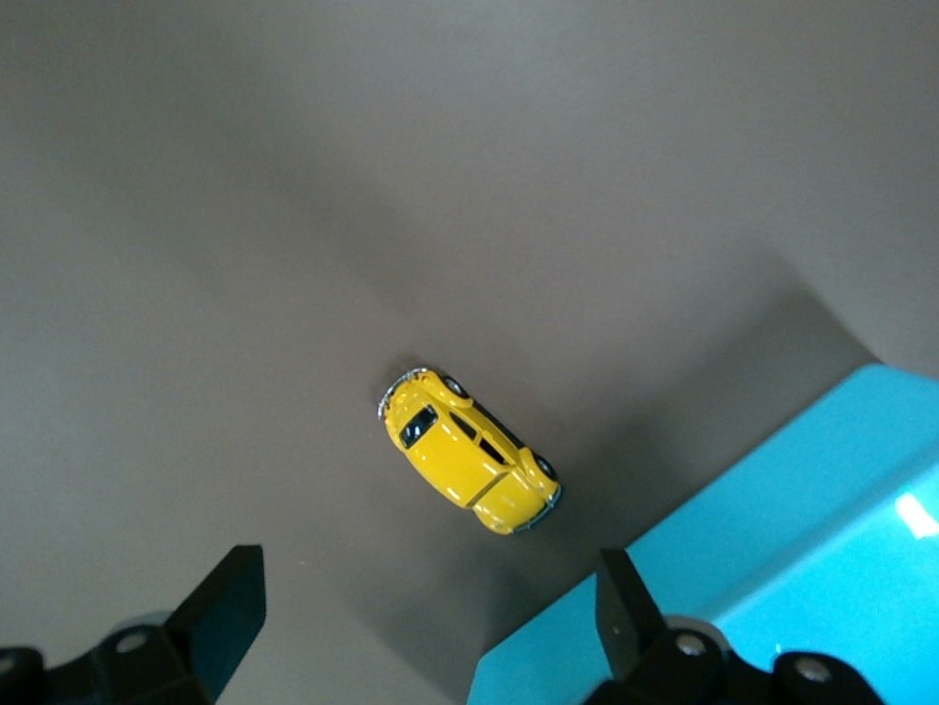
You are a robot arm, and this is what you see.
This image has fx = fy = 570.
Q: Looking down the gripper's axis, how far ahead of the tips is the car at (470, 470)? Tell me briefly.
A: Close to 5.6 inches.
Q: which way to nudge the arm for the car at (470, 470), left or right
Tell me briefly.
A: Right, no doubt.
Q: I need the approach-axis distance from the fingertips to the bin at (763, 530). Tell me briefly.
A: Approximately 3.2 inches.
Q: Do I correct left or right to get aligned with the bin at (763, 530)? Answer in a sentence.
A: It's right for the bin at (763, 530).
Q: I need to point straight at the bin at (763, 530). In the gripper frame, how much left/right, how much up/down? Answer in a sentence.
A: Go 5.5 inches to the right and 1.1 inches down.
